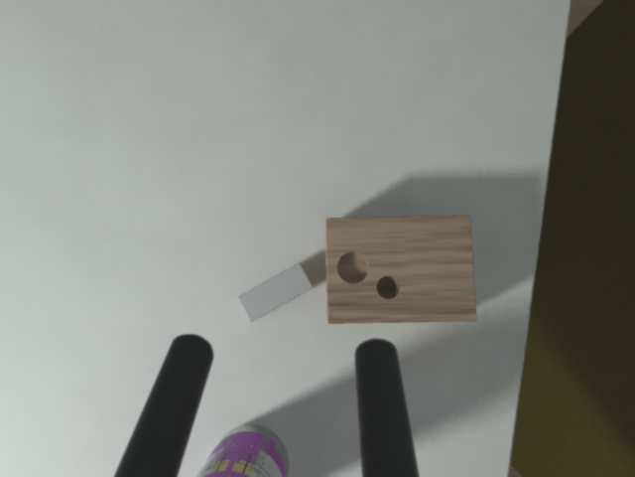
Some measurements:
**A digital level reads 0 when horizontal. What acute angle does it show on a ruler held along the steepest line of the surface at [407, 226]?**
approximately 0°

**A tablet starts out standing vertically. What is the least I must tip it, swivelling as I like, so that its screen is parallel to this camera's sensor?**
approximately 84°

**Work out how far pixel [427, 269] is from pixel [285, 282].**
approximately 0.10 metres

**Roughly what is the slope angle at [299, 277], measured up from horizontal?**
approximately 0°

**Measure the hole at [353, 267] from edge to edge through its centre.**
approximately 0.02 metres

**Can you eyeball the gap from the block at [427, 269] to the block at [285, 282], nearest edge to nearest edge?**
approximately 0.01 metres

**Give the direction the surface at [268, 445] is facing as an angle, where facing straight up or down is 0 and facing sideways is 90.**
approximately 90°

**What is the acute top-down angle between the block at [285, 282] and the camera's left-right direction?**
approximately 29°

